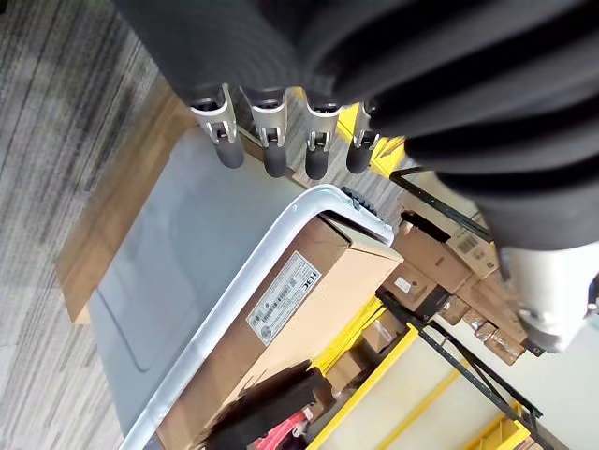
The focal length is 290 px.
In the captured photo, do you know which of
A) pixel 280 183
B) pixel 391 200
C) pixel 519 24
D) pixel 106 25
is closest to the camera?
pixel 519 24

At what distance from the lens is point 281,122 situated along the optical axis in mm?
138

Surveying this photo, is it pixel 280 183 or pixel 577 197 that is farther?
pixel 280 183

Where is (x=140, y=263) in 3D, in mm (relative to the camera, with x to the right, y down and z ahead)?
(-295, 40, 524)

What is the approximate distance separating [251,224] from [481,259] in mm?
1433

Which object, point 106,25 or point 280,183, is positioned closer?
point 280,183

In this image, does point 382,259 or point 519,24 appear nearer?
point 519,24

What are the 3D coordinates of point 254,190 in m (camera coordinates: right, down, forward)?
(-0.071, -0.070, 0.401)

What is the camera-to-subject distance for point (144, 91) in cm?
56.6

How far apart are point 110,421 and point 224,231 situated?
135.1 centimetres

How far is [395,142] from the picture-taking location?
90.4cm

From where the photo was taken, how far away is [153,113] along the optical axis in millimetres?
565

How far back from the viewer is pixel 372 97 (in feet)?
0.223

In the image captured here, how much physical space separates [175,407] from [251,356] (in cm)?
15.3

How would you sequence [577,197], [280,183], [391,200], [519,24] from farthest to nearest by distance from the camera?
[391,200], [280,183], [577,197], [519,24]

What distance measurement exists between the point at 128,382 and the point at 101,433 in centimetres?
115.3

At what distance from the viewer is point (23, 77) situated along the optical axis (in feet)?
1.464

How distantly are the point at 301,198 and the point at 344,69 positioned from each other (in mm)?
289

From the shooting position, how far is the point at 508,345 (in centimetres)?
163.1

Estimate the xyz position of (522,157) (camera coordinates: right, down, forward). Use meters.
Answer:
(0.044, -0.017, 0.060)

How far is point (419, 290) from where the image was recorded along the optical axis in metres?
2.002

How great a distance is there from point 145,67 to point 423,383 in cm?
238.6

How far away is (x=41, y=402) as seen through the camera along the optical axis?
3.019ft
